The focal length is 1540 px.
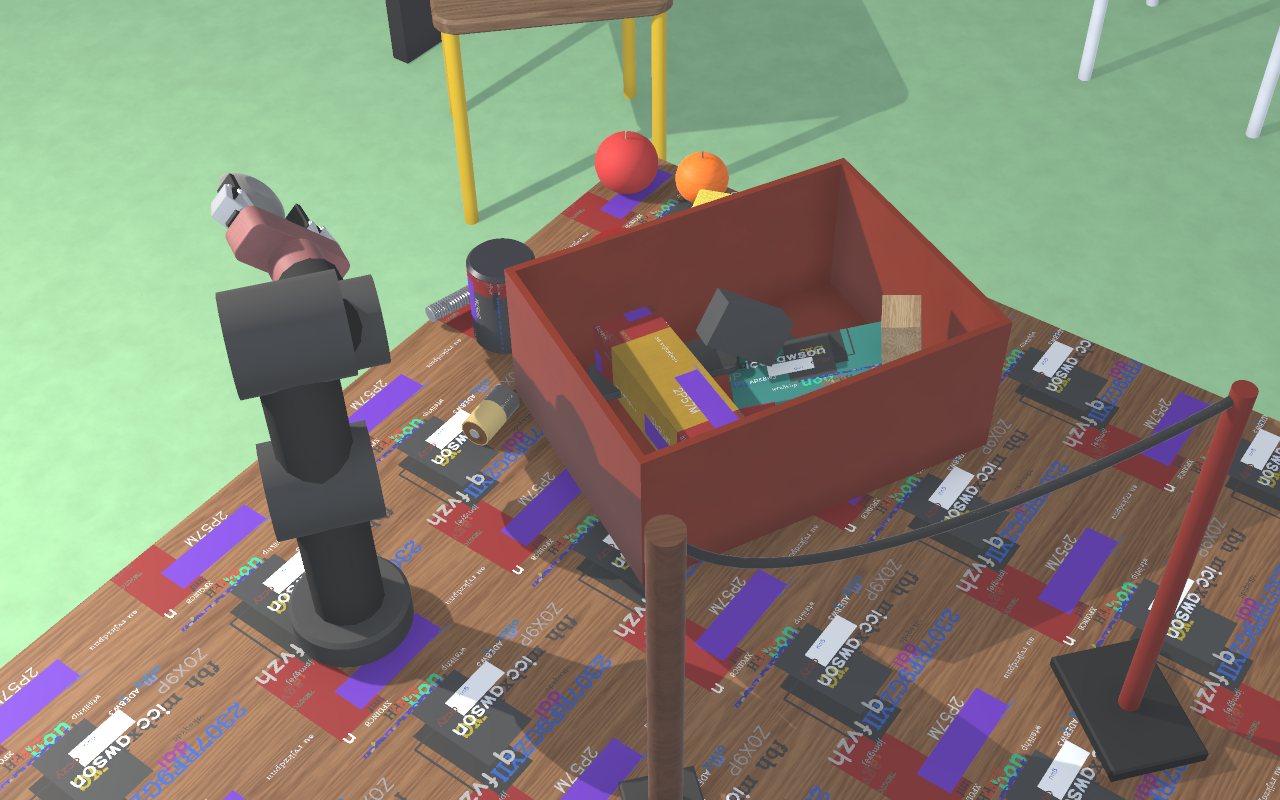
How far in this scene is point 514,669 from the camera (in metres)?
1.404

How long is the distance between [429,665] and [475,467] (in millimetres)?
246

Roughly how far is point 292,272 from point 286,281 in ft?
0.900

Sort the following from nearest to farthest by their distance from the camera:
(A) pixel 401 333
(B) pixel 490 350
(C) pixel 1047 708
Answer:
(C) pixel 1047 708, (B) pixel 490 350, (A) pixel 401 333

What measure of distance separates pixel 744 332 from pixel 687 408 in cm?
11.1

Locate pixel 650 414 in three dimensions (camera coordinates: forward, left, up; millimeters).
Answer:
(1513, -10, -14)

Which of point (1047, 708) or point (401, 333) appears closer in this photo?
point (1047, 708)

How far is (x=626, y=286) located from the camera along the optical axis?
162.7 centimetres

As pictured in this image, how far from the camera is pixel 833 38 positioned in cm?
353.9

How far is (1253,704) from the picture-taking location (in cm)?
136.9

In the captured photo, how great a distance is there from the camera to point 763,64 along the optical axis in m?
3.466

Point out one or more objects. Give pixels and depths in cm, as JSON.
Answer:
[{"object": "block", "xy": [900, 326], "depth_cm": 150.8}]

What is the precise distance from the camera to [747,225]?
165.3 centimetres

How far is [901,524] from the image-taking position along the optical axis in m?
1.521

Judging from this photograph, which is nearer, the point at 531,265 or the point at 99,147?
the point at 531,265

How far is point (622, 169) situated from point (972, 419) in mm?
552

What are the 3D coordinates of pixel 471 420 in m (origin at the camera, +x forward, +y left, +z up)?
(1.584, 0.173, -0.021)

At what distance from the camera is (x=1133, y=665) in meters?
1.311
